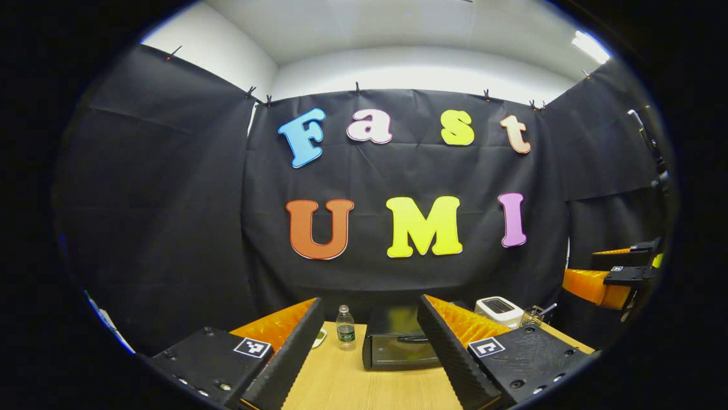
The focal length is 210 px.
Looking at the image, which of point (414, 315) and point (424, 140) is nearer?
point (414, 315)

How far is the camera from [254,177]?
0.859 metres

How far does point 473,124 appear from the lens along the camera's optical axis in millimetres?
894

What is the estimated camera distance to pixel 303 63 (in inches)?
53.21

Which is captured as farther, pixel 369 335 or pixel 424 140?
pixel 424 140

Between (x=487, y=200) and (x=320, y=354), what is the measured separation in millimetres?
987

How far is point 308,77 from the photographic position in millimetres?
1307

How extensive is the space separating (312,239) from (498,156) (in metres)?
0.990

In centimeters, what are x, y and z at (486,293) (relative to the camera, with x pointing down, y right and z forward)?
(47.1, 57.2, 74.9)

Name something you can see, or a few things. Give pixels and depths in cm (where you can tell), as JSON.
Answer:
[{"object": "bottle", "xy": [345, 328], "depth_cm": 53.0}, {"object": "wooden table", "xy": [376, 400]}, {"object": "oven", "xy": [396, 348], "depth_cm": 38.8}, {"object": "toaster", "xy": [499, 310], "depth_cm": 47.3}]

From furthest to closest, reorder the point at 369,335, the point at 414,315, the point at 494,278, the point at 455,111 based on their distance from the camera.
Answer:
the point at 455,111 → the point at 494,278 → the point at 414,315 → the point at 369,335

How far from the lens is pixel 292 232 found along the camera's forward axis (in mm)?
844

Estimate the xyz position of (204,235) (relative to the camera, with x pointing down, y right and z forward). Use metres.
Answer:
(0.129, -0.637, 0.624)

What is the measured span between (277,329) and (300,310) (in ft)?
0.097

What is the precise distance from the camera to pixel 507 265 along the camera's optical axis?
762 mm

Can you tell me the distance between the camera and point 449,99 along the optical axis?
922 mm

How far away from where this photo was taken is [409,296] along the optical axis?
2.533 ft

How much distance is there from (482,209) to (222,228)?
3.782ft
